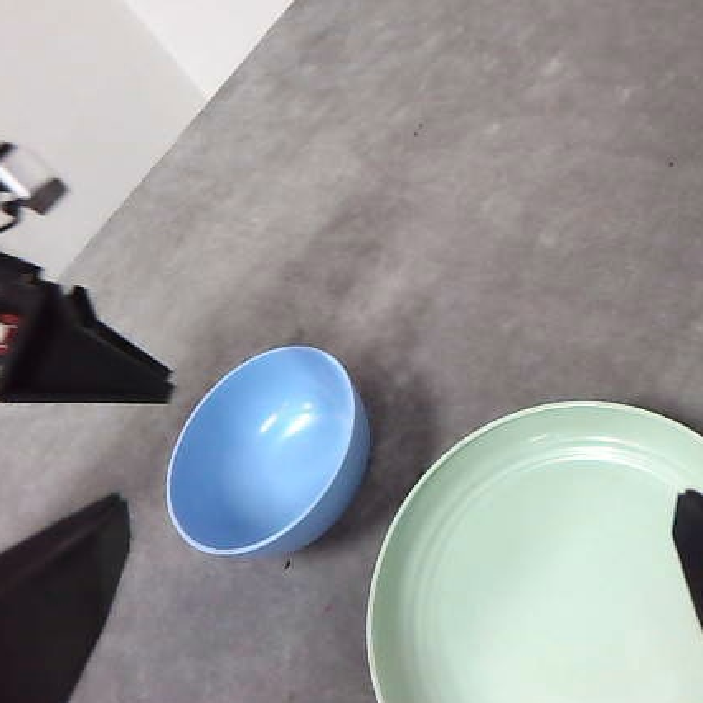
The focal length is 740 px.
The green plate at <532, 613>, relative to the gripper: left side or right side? Right.
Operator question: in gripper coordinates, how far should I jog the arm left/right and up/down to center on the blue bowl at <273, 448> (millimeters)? Left: 86mm, down: 177mm.
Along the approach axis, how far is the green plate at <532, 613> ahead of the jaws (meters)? 0.185m.
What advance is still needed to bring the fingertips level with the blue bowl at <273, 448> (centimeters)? 33.4cm.
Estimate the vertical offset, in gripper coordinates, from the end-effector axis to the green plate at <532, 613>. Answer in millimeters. Down: 184mm.
